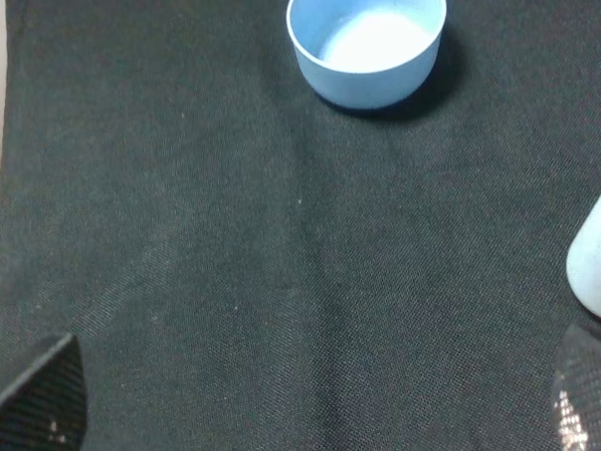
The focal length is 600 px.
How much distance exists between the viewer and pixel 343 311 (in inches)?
15.34

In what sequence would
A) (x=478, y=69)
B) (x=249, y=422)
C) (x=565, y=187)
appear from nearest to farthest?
1. (x=249, y=422)
2. (x=565, y=187)
3. (x=478, y=69)

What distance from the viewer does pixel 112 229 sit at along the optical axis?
436 millimetres

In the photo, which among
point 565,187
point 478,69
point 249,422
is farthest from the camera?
point 478,69

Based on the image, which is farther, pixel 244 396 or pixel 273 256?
pixel 273 256

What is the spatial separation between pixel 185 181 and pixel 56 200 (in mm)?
98

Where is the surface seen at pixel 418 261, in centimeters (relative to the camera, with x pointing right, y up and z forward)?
(7.7, -2.3, 39.8)

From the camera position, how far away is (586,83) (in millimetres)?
445

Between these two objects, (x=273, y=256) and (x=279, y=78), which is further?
(x=279, y=78)

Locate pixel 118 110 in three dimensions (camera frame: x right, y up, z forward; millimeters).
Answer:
(-146, 93, 485)

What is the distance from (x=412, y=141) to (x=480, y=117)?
0.052 m

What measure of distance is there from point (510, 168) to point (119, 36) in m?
0.340

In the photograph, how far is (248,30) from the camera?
50.7 centimetres

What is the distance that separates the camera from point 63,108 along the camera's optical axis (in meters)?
0.492

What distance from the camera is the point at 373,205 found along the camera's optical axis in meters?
0.420

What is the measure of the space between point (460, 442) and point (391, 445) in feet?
0.126

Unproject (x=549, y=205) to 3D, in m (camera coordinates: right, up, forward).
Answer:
(0.165, 0.013, 0.405)

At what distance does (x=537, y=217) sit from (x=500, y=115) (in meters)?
0.084

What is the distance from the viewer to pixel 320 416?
36.2 centimetres

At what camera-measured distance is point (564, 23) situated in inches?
18.55

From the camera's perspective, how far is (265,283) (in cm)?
40.5

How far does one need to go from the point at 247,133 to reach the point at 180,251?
0.345 feet

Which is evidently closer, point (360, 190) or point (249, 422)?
point (249, 422)
